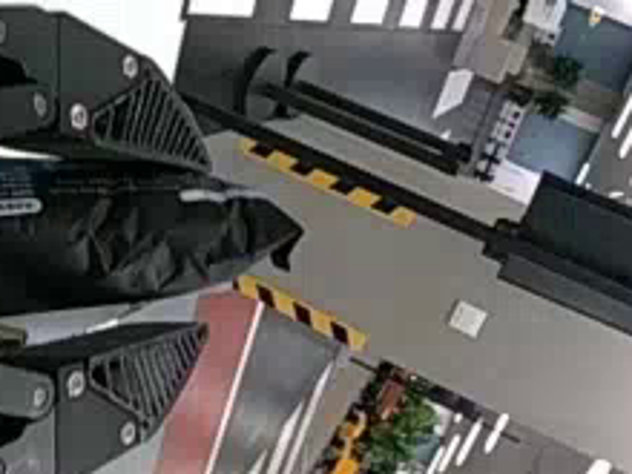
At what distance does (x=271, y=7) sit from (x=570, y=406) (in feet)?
6.177

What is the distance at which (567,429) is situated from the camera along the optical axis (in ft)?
7.660

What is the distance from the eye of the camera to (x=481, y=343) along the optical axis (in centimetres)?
238.3

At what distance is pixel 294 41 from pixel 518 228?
4.647ft

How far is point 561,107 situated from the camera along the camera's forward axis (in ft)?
27.998

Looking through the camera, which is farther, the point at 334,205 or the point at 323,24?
the point at 323,24

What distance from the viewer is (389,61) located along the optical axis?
12.987 feet

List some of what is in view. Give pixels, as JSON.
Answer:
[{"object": "black packet", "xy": [84, 239]}]

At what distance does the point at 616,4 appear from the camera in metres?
8.137

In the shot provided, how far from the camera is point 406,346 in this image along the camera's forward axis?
99.05 inches

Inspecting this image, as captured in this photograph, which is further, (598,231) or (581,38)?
(581,38)

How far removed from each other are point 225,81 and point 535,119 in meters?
7.543

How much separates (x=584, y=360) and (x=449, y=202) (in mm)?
807

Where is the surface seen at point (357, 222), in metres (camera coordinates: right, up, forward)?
(0.170, 0.056, 2.440)

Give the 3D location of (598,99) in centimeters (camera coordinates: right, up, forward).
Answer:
(405.0, 198.9, 846.2)

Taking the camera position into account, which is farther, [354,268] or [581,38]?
[581,38]

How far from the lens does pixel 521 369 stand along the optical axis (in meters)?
2.344

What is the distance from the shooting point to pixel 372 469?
307.75 inches
